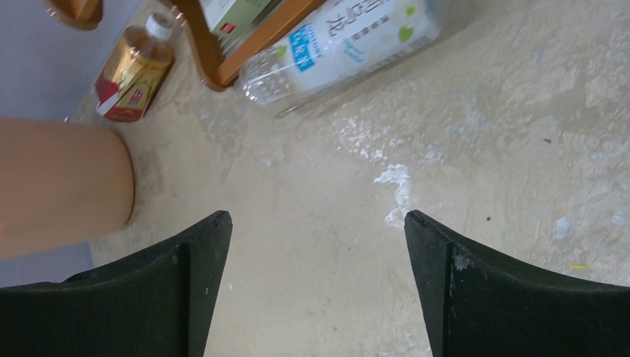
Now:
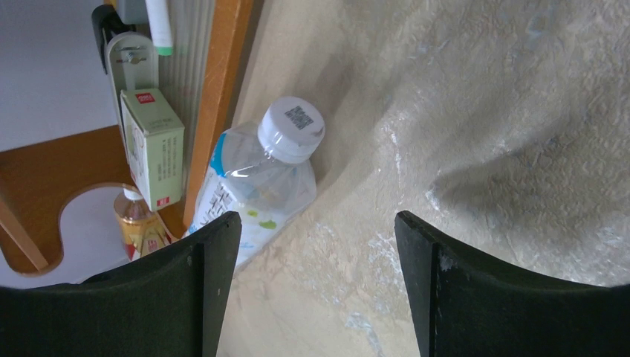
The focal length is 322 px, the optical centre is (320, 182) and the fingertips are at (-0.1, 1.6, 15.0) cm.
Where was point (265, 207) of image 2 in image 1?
[424, 7]
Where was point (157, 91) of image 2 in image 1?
out of view
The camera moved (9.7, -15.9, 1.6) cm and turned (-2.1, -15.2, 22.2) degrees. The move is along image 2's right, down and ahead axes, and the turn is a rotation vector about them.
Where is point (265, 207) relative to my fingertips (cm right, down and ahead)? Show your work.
Match in image 1: (424, 7)
Lens distortion: small
Corrected for the turn = (424, 7) rotated by (2.1, 15.2, -22.2) degrees = (440, -75)
Disparity in y = -75 − 207 = -282 px
Pixels from centre = -75 − 182 = -257 px
Depth = (focal length × move down − pixels from centre × move ahead) / disparity = (322 × (-15.9) − (-257) × 1.6) / (-282) = (-5119.8 − (-411.2)) / (-282) = -4708.6 / (-282) = 16.7 cm
Right of the camera = (x − centre x) × depth / focal length = (265 − 320) × 16.7 / 322 = -2.9 cm
Down from the camera = (y − centre y) × depth / focal length = (207 − 182) × 16.7 / 322 = 1.3 cm
Offset = (right, down, depth) − fingertips = (-2.9, 1.3, 16.7) − (-0.1, 1.6, 15.0) = (-2.8, -0.3, 1.7) cm
Is that point where the fingertips would close? maybe
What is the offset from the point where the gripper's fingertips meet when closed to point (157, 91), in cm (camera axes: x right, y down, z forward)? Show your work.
Match in image 1: out of view, so can't triangulate
Estimated depth ≈ 28.1 cm
Right of the camera ≈ -14.5 cm
Down from the camera ≈ -8.1 cm
Offset = (right, down, depth) − fingertips = (-14.5, -8.1, 28.1) − (-0.1, 1.6, 15.0) = (-14.4, -9.7, 13.1) cm
Is that point where the fingertips would close? no
